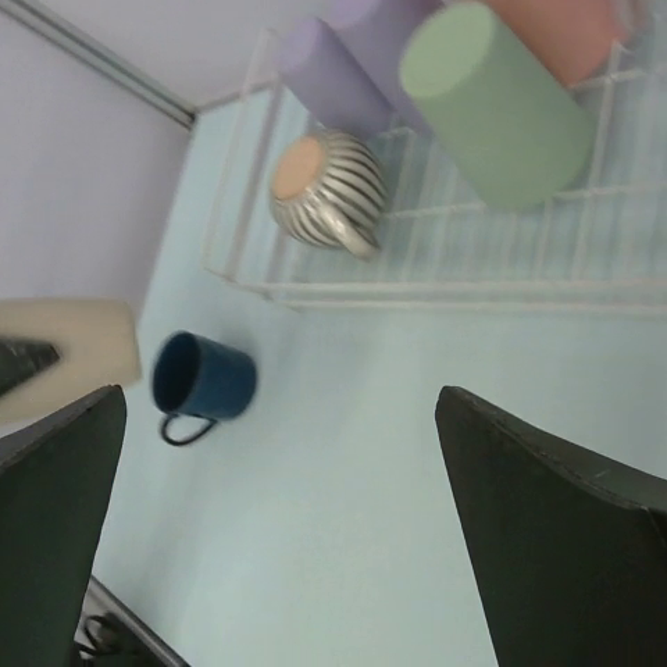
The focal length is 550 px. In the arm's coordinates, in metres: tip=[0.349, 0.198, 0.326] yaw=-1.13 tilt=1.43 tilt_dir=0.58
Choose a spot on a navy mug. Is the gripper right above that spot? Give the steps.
Navy mug: at (204, 378)
Spot straight below the gripper: (625, 518)
Offset right in the image ≈ -0.313 m
Offset up in the image ≈ 0.163 m
Image right, in the arm's axes = (cos(yaw), sin(yaw)) = (cos(-1.13), sin(-1.13)) = (0.427, -0.904)
Image up, in the arm's axes = (-sin(yaw), cos(yaw)) = (0.904, 0.427)
Move = offset right × image right + offset up × image up = -0.313 × (0.427, -0.904) + 0.163 × (0.904, 0.427) = (0.014, 0.353) m
New position = tip + move = (0.349, 0.198) + (0.014, 0.353) = (0.363, 0.551) m
Distance to move = √(0.014² + 0.353²) = 0.353 m
Lined up (within 0.02 m)? 0.353 ≥ 0.02, so no
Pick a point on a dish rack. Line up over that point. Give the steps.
Dish rack: at (628, 242)
Spot straight below the gripper: (625, 518)
Offset right in the image ≈ 0.054 m
Offset up in the image ≈ 0.173 m
Image right, in the arm's axes = (cos(yaw), sin(yaw)) = (cos(-1.13), sin(-1.13)) = (0.427, -0.904)
Image up, in the arm's axes = (-sin(yaw), cos(yaw)) = (0.904, 0.427)
Move = offset right × image right + offset up × image up = 0.054 × (0.427, -0.904) + 0.173 × (0.904, 0.427) = (0.179, 0.025) m
New position = tip + move = (0.349, 0.198) + (0.179, 0.025) = (0.528, 0.223) m
Distance to move = √(0.179² + 0.025²) = 0.181 m
Lined up to begin with (within 0.02 m)? 0.181 ≥ 0.02, so no
